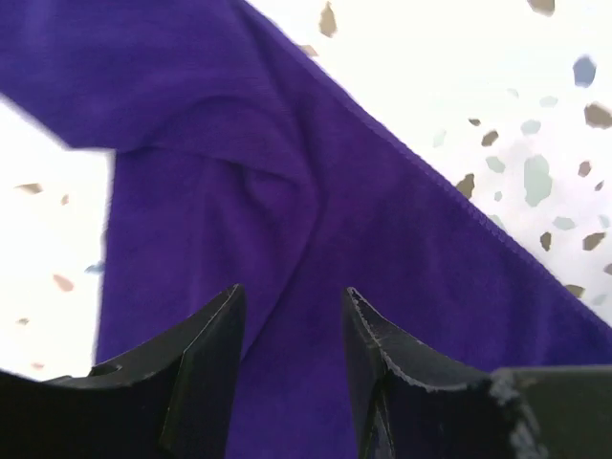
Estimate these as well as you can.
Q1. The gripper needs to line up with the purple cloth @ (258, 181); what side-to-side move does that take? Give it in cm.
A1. Left by 2.0 centimetres.

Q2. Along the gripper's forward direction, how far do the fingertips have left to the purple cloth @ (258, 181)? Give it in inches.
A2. ~3.0 inches.

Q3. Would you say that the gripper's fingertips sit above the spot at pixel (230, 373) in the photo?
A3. Yes.

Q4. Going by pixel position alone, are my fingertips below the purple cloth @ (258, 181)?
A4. Yes.

